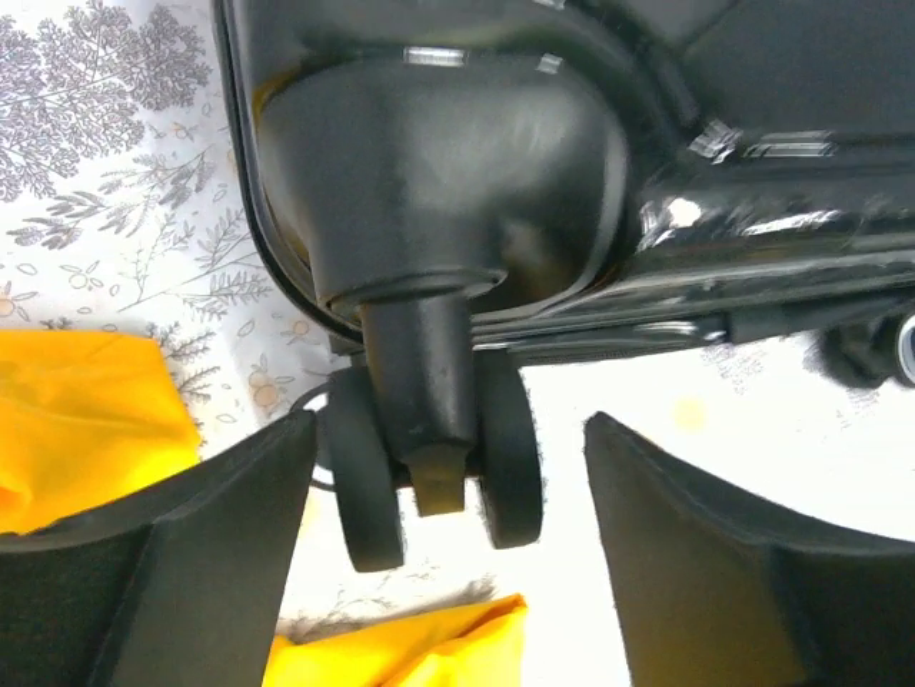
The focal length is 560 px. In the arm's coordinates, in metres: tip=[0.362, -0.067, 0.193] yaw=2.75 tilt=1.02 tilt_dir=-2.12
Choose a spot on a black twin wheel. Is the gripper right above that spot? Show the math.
Black twin wheel: pixel (503, 461)
Where the gripper would land: (441, 413)
Gap right in the image ≈ 0.009 m
Gap up in the image ≈ -0.010 m
Image right, in the arm's axes = (cos(yaw), sin(yaw)) = (cos(2.75), sin(2.75)) = (-0.924, 0.382)
Image up, in the arm's axes = (-sin(yaw), cos(yaw)) = (-0.382, -0.924)
Move = gap right × image right + gap up × image up = 0.009 × (-0.924, 0.382) + (-0.010) × (-0.382, -0.924) = (-0.004, 0.013) m
Goal = tip + move = (0.362, -0.067) + (-0.004, 0.013) = (0.358, -0.054) m
Distance to move = √((-0.004)² + 0.013²) = 0.014 m
Lined up (within 0.02 m)? 0.014 < 0.02, so yes
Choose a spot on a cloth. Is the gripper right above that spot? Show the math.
Cloth: pixel (468, 644)
Where the gripper would land: (441, 413)
Gap right in the image ≈ 0.051 m
Gap up in the image ≈ -0.122 m
Image right, in the arm's axes = (cos(yaw), sin(yaw)) = (cos(2.75), sin(2.75)) = (-0.924, 0.382)
Image up, in the arm's axes = (-sin(yaw), cos(yaw)) = (-0.382, -0.924)
Move = gap right × image right + gap up × image up = 0.051 × (-0.924, 0.382) + (-0.122) × (-0.382, -0.924) = (-0.001, 0.132) m
Goal = tip + move = (0.362, -0.067) + (-0.001, 0.132) = (0.361, 0.065) m
Distance to move = √((-0.001)² + 0.132²) = 0.132 m
Lined up (within 0.02 m)? 0.132 ≥ 0.02, so no
